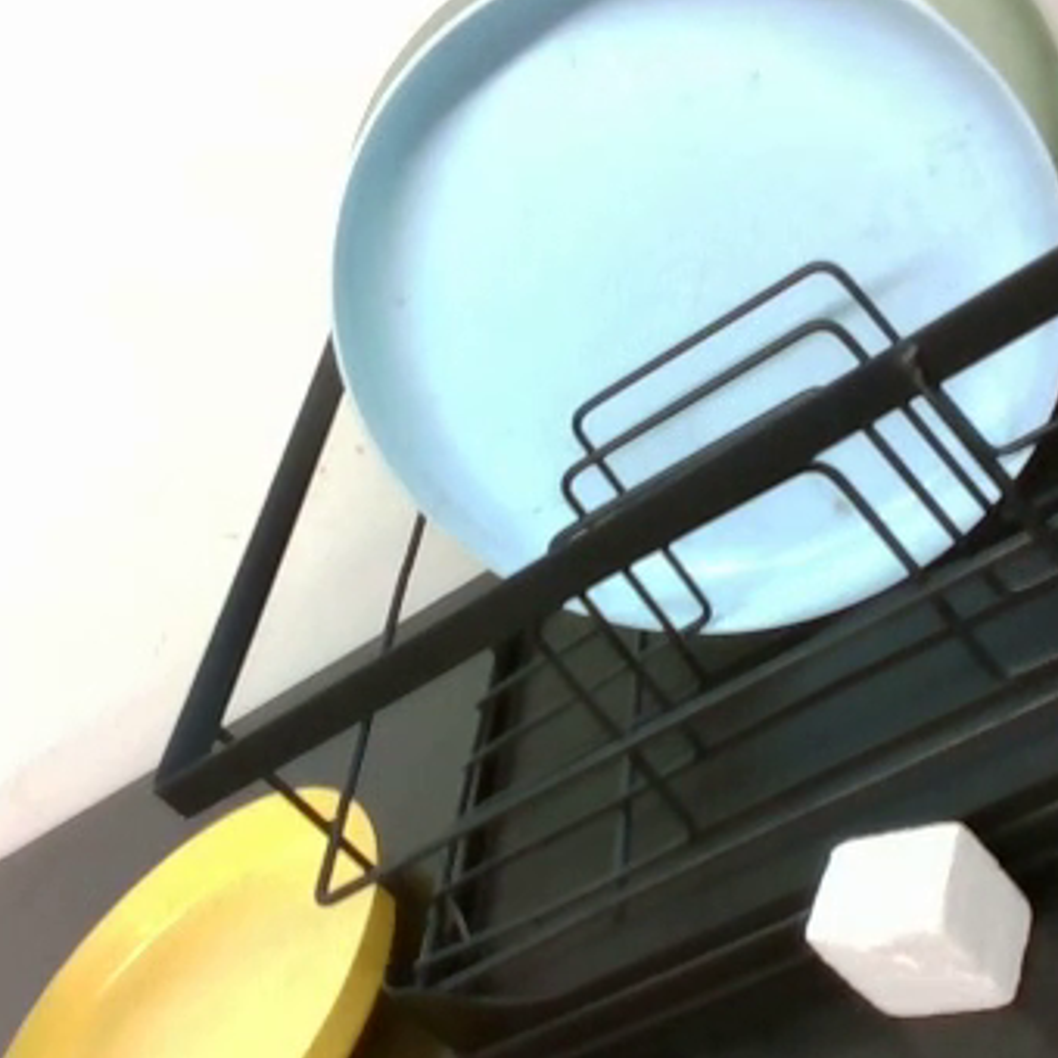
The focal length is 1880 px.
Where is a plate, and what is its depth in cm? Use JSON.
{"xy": [670, 119], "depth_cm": 46.5}
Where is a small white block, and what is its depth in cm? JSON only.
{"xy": [919, 916], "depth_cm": 39.7}
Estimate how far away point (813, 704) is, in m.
0.497
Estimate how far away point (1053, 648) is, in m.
0.443
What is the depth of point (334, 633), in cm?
80.3
